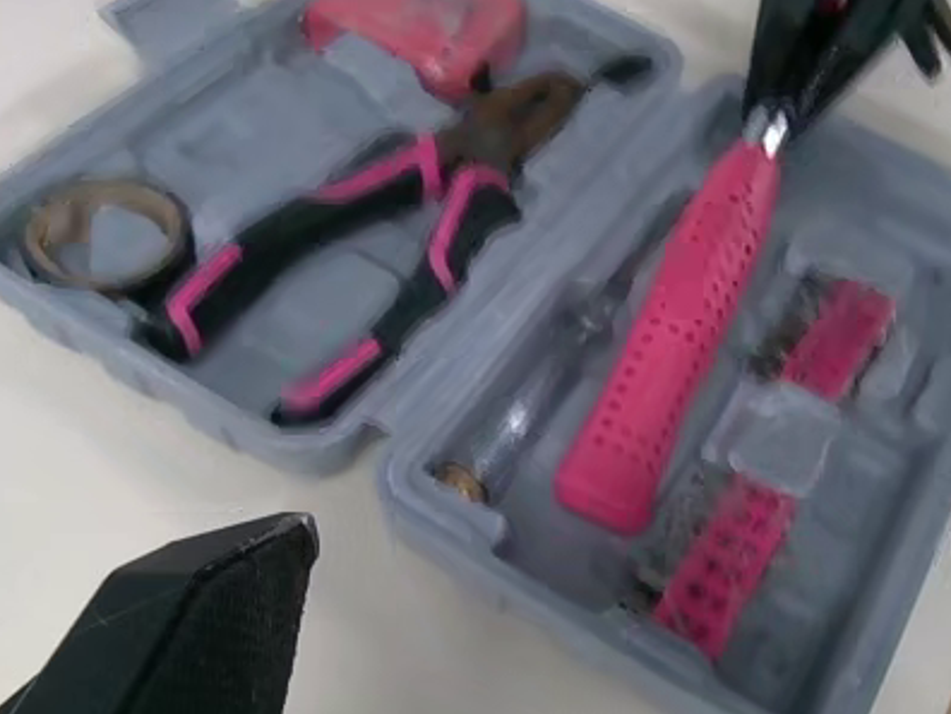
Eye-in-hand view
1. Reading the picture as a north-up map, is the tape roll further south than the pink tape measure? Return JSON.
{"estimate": "yes"}
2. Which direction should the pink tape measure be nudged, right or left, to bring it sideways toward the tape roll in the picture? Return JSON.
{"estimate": "left"}
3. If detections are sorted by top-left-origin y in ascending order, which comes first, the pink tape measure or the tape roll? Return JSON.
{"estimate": "the pink tape measure"}
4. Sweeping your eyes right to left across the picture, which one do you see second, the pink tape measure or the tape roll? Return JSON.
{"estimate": "the tape roll"}
